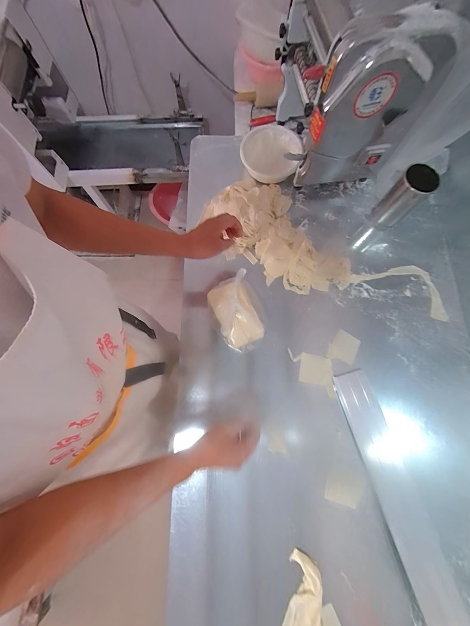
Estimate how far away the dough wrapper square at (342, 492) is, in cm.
54.3
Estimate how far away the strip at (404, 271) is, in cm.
67.6
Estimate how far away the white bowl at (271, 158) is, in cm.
72.7
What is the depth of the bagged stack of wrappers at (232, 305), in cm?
61.3
